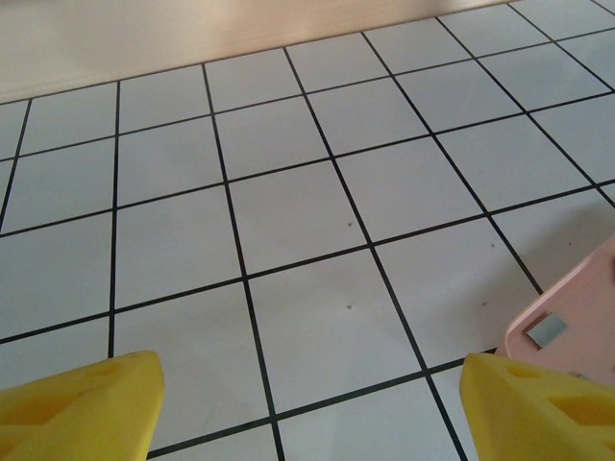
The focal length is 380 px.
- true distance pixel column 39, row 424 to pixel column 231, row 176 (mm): 298
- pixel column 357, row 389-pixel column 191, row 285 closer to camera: pixel column 357, row 389
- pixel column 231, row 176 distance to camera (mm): 346
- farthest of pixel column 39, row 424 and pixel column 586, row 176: pixel column 586, row 176
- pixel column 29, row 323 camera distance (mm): 275
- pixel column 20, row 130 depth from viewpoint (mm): 402
